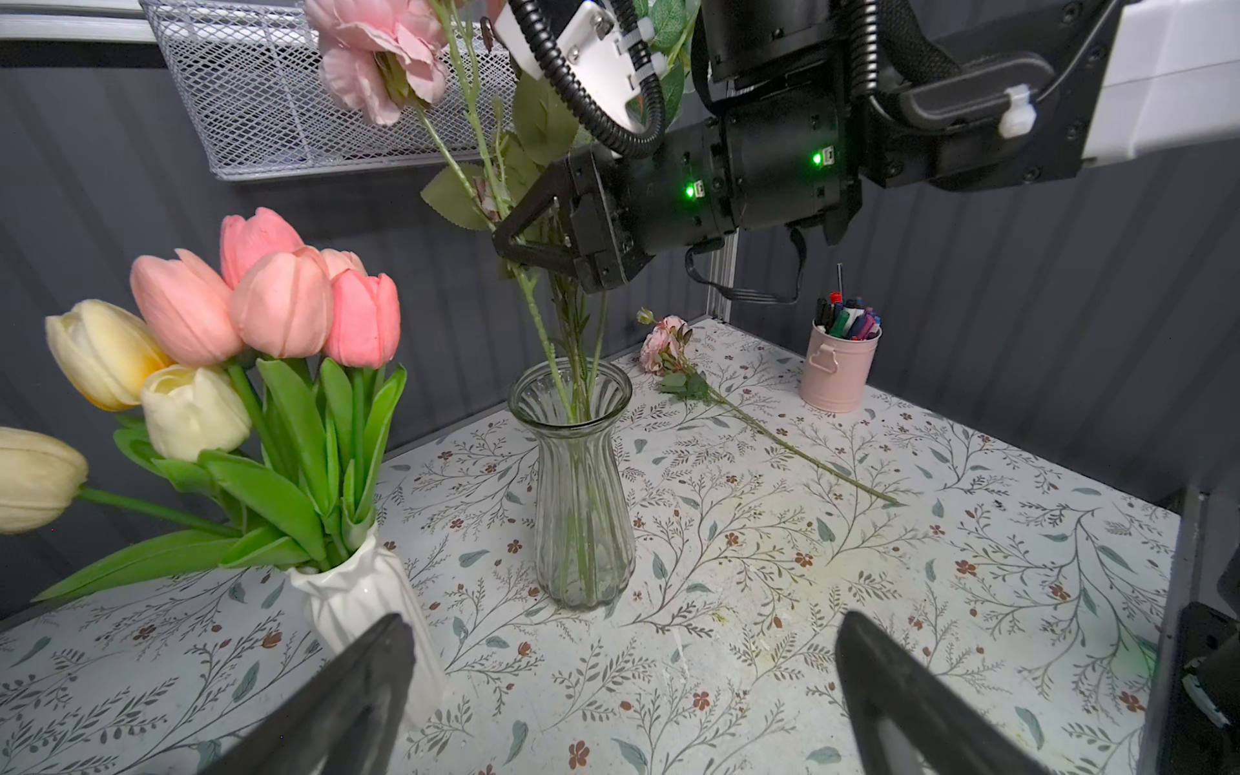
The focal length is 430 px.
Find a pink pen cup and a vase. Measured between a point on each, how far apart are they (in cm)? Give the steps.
Pink pen cup: pixel (837, 359), depth ≈ 62.6 cm
Vase: pixel (583, 526), depth ≈ 35.8 cm
Offset across the image ≈ 37.3 cm
Depth offset = 62.6 - 35.8 = 26.8 cm
Total distance = √(offset across the image² + depth offset²) = √(37.3² + 26.8²) = 45.9 cm
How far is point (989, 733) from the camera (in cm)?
6.3
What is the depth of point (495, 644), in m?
0.398
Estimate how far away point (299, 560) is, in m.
0.247
